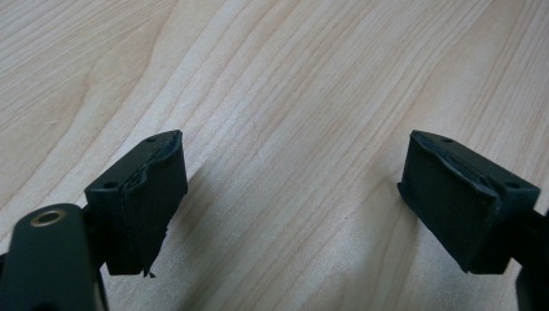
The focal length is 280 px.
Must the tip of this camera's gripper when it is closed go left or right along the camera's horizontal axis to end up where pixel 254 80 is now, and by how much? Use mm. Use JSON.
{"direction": "left", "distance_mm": 19}

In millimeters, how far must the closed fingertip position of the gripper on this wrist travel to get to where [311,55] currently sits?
50

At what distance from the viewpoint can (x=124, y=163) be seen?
6.9 cm

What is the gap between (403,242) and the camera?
9.4cm

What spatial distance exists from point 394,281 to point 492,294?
0.03m

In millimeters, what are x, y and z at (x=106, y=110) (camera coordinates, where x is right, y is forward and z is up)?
(-69, 114, 18)

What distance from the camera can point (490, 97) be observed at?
0.12 m

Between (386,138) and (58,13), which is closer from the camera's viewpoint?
(386,138)

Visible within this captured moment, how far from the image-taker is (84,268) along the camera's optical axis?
0.152ft

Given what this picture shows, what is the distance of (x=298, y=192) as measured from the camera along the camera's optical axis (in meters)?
0.10

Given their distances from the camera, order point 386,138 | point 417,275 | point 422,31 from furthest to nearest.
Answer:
point 422,31, point 386,138, point 417,275

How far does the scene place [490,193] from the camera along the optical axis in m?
0.05

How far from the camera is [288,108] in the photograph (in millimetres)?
115

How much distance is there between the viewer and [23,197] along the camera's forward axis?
10.0 cm

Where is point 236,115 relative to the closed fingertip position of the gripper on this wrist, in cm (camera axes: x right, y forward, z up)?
(-2.5, 0.2, 1.8)

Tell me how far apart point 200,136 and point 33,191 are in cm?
6.2

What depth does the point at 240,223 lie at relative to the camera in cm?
9.6

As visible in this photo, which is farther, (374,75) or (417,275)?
(374,75)

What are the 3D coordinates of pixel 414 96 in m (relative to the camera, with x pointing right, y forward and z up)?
(0.059, 0.118, 0.025)

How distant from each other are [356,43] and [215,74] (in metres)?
0.07

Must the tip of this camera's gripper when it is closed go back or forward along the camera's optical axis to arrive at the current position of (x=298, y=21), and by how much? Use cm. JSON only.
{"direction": "forward", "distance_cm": 2.4}

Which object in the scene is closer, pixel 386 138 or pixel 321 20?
pixel 386 138

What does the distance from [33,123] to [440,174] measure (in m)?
0.14

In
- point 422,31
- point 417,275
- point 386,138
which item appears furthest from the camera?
point 422,31

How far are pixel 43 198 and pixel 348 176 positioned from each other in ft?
0.36

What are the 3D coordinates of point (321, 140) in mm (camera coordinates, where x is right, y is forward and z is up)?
(18, 109, 6)

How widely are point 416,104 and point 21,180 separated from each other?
6.12 inches
